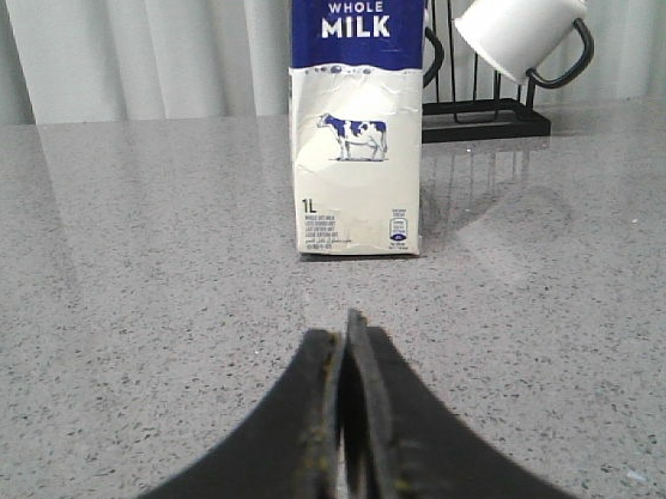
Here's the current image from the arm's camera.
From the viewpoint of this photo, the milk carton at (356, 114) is 32.0 centimetres away.
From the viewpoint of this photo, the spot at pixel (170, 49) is 73.0 centimetres away.
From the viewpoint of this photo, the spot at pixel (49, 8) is 70.7 centimetres away.
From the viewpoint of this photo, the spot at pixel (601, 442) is 21.3 centimetres away.
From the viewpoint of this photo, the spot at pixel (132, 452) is 22.3 centimetres away.
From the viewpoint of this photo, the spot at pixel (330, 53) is 31.0 centimetres away.
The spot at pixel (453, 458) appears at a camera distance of 7.2 centimetres.
